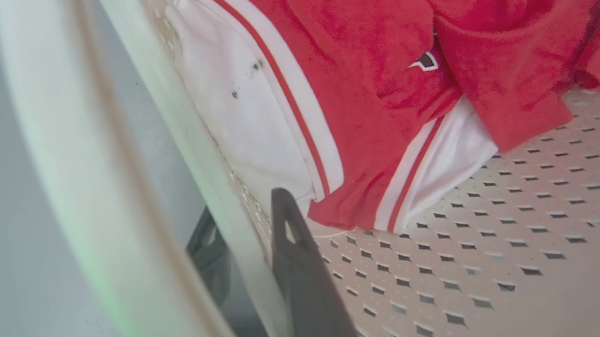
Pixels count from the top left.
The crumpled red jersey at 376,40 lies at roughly 194mm from the camera.
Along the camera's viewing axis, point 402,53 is 200mm out.
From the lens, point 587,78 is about 224mm away.
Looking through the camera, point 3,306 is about 196mm away.
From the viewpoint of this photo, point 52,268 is 204mm away.
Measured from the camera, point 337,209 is 233mm away.
